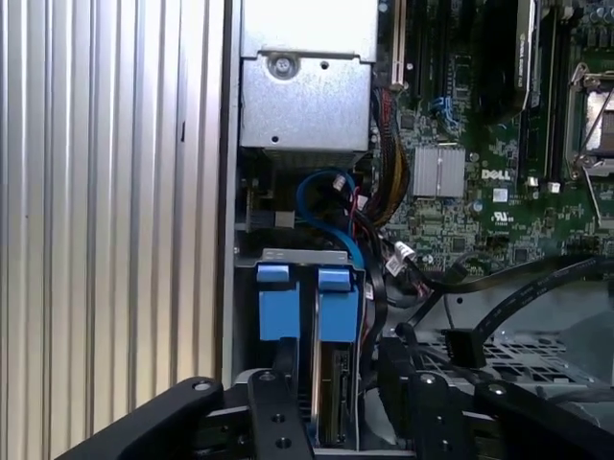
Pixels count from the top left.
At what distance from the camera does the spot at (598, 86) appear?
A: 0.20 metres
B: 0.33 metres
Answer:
B
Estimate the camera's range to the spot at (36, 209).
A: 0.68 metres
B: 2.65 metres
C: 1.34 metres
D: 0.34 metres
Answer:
D
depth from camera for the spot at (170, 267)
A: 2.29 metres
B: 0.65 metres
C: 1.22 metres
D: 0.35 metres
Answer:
D
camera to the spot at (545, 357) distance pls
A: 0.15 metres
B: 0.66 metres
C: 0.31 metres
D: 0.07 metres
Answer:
C
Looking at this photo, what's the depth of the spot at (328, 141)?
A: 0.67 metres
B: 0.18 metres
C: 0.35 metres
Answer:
B
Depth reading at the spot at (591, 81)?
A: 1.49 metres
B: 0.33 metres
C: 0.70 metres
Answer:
B
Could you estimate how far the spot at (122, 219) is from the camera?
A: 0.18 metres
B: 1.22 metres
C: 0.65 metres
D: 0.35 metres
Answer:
D
